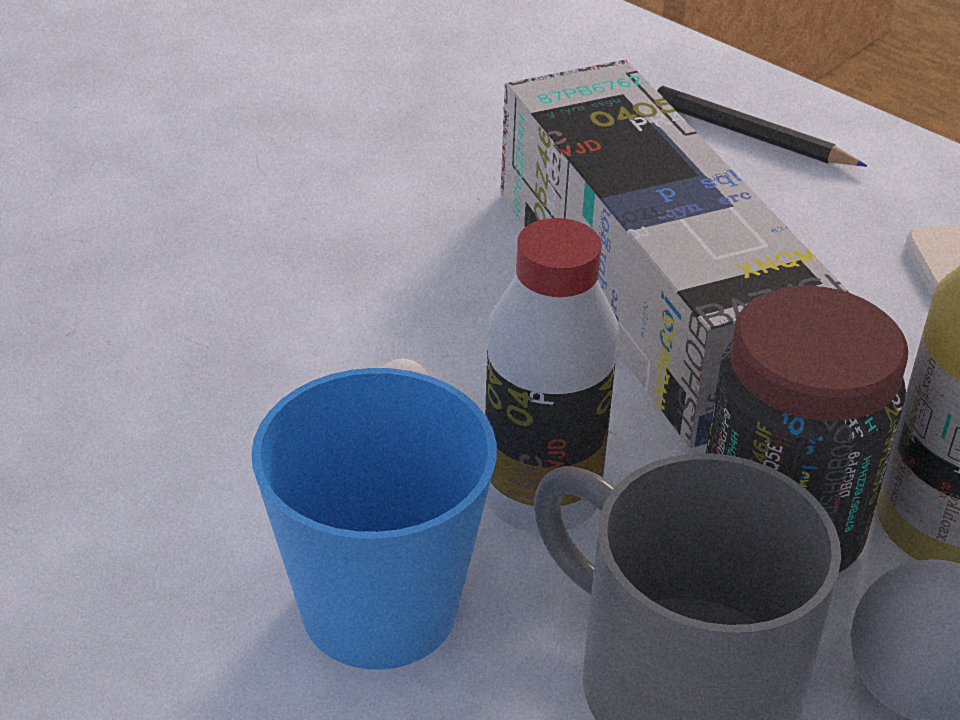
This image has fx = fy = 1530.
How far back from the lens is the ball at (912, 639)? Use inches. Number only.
20.1
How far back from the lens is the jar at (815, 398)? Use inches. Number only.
20.8
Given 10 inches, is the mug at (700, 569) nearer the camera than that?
nope
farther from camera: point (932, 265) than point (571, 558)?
yep
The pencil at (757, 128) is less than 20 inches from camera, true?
nope
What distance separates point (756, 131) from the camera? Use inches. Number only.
32.5
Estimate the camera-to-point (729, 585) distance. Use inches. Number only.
22.4
